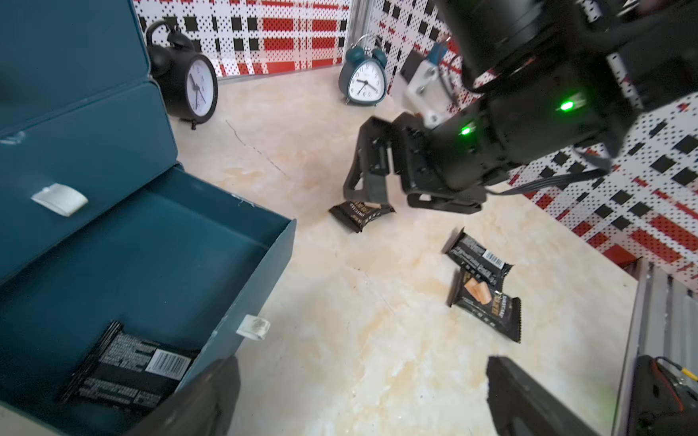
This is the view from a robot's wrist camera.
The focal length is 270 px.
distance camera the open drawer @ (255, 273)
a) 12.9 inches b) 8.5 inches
b) 8.5 inches
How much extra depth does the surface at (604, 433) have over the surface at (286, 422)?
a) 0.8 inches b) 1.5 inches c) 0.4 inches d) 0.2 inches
b) 1.5 inches
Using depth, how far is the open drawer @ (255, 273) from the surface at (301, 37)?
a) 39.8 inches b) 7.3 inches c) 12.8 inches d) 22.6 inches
d) 22.6 inches
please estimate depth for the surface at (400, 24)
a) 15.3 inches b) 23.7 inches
b) 23.7 inches
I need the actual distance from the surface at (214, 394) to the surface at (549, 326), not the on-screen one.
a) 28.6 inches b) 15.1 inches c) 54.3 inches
b) 15.1 inches
